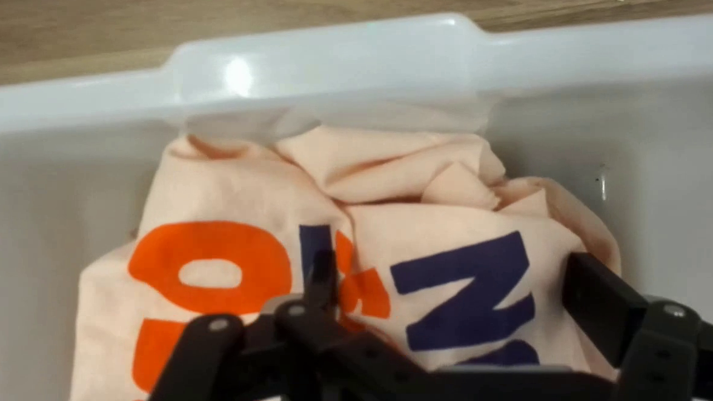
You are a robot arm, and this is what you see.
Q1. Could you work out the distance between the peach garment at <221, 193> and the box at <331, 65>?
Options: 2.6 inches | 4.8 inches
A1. 2.6 inches

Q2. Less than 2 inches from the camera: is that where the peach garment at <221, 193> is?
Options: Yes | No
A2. No

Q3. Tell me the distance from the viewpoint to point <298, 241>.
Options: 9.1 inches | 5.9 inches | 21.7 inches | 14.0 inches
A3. 5.9 inches

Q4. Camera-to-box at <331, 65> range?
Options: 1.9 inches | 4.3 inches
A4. 4.3 inches

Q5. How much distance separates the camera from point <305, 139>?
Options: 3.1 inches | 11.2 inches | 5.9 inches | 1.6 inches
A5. 5.9 inches

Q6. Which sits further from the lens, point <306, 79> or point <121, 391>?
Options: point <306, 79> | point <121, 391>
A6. point <121, 391>

